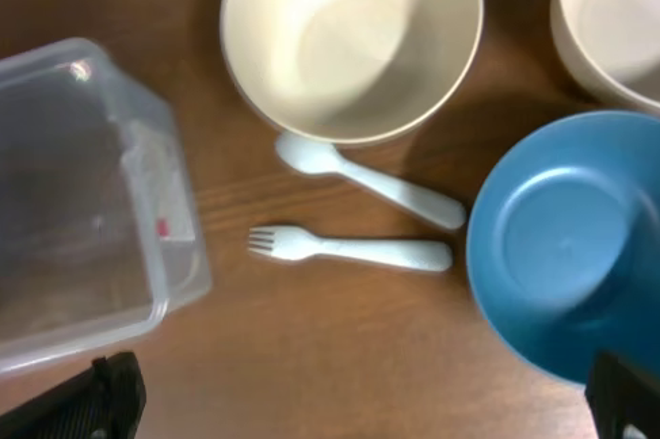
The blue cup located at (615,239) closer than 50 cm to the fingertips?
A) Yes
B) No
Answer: A
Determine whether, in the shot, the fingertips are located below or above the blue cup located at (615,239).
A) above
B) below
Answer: B
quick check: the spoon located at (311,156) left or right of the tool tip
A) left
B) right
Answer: A
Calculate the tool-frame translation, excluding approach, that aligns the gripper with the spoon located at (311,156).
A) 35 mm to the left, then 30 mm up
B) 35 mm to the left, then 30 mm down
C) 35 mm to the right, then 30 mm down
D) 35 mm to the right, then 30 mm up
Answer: B
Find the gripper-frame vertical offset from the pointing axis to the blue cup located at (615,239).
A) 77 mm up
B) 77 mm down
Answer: B
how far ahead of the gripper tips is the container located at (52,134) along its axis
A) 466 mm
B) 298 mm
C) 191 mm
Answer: B
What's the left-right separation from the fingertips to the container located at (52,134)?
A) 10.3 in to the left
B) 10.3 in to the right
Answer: A
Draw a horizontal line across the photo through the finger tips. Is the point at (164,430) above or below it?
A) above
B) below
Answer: B
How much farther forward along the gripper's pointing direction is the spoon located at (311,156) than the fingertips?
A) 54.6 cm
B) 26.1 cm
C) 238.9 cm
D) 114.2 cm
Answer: B
